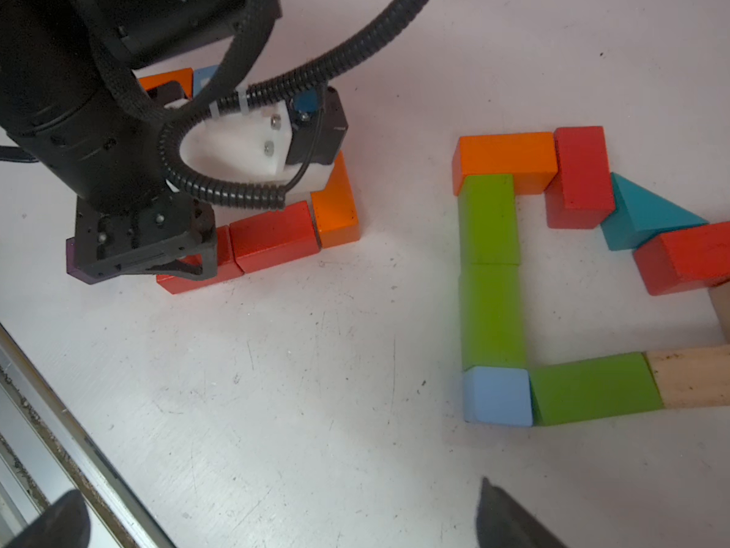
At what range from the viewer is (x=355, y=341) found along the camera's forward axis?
30.1 centimetres

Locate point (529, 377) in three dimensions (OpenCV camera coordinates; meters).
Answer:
(0.094, 0.057, 0.267)

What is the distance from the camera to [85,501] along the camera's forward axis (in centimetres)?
25.9

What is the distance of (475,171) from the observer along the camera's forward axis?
1.011 feet

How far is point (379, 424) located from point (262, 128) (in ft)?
0.629

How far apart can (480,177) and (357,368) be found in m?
0.151

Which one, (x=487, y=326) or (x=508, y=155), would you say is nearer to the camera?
(x=487, y=326)

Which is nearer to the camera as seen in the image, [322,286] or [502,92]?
[322,286]

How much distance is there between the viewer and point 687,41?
378mm

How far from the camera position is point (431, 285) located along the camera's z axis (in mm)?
314

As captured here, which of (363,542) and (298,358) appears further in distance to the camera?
(298,358)

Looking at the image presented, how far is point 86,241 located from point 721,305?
1.234ft

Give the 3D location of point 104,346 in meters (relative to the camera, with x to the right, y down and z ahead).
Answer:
(-0.209, 0.054, 0.297)

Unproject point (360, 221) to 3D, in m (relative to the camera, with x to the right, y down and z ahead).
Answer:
(-0.007, -0.038, 0.330)

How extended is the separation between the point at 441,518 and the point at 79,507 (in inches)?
9.36

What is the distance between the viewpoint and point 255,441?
27.8 cm

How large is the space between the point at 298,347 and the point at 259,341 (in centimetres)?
3.0

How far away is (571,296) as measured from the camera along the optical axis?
1.022ft

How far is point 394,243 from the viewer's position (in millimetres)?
324

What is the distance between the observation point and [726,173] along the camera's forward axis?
13.42 inches

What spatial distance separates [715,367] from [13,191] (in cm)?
54.3
